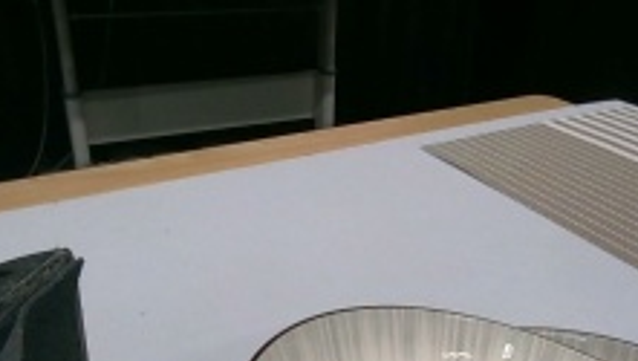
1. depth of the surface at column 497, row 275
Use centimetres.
Estimated at 36.8 centimetres.
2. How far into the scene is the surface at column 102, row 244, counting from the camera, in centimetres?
Somewhere near 38.9 centimetres.
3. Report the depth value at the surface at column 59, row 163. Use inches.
Approximately 68.1 inches.
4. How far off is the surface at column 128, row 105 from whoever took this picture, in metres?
I'd estimate 1.731 metres.
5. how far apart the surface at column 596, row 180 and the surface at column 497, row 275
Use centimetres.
Looks like 17.9 centimetres.
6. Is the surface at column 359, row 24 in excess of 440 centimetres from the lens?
No.
